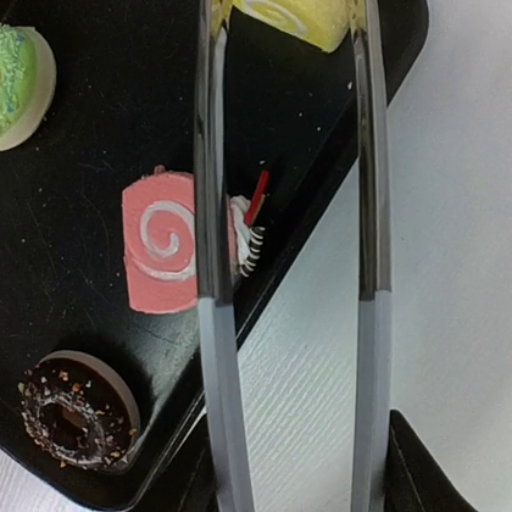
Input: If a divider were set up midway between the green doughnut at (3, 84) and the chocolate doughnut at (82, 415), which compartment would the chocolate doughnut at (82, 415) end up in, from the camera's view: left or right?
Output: right
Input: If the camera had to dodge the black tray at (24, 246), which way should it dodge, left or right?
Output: right
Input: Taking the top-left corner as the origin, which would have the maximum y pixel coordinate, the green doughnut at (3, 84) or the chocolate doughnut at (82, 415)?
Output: the chocolate doughnut
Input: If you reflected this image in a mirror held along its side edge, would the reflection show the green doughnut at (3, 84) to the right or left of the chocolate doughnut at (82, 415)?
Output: right
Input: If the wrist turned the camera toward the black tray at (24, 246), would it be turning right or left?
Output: left
